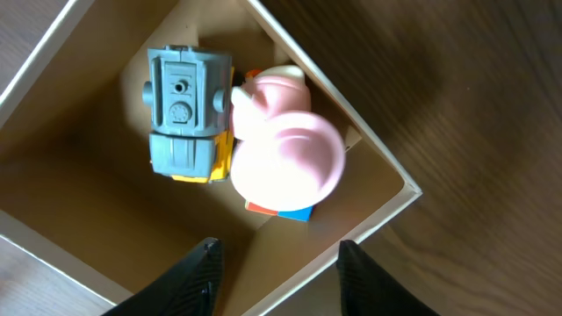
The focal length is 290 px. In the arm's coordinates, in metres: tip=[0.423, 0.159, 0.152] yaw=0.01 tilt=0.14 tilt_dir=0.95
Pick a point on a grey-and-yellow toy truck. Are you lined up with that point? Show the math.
Grey-and-yellow toy truck: at (186, 91)
Where the gripper would land: (268, 178)
Offset right in the image ≈ -0.046 m
Offset up in the image ≈ 0.046 m
Image right, in the arm's axes = (cos(yaw), sin(yaw)) = (cos(0.01), sin(0.01)) = (1.000, 0.010)
Image up, in the arm's axes = (-sin(yaw), cos(yaw)) = (-0.010, 1.000)
Move = offset right × image right + offset up × image up = -0.046 × (1.000, 0.010) + 0.046 × (-0.010, 1.000) = (-0.046, 0.046) m
Target = tip + move = (0.423, 0.159) + (-0.046, 0.046) = (0.377, 0.205) m
Distance to move = √((-0.046)² + 0.046²) = 0.065 m
Lined up (within 0.02 m)? 0.065 ≥ 0.02, so no
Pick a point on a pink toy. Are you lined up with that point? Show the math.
Pink toy: at (290, 156)
Where the gripper would land: (268, 178)
Offset right in the image ≈ 0.012 m
Offset up in the image ≈ 0.013 m
Image right, in the arm's axes = (cos(yaw), sin(yaw)) = (cos(0.01), sin(0.01)) = (1.000, 0.010)
Image up, in the arm's axes = (-sin(yaw), cos(yaw)) = (-0.010, 1.000)
Move = offset right × image right + offset up × image up = 0.012 × (1.000, 0.010) + 0.013 × (-0.010, 1.000) = (0.012, 0.013) m
Target = tip + move = (0.423, 0.159) + (0.012, 0.013) = (0.435, 0.172) m
Distance to move = √(0.012² + 0.013²) = 0.018 m
Lined up (within 0.02 m)? 0.018 < 0.02, so yes
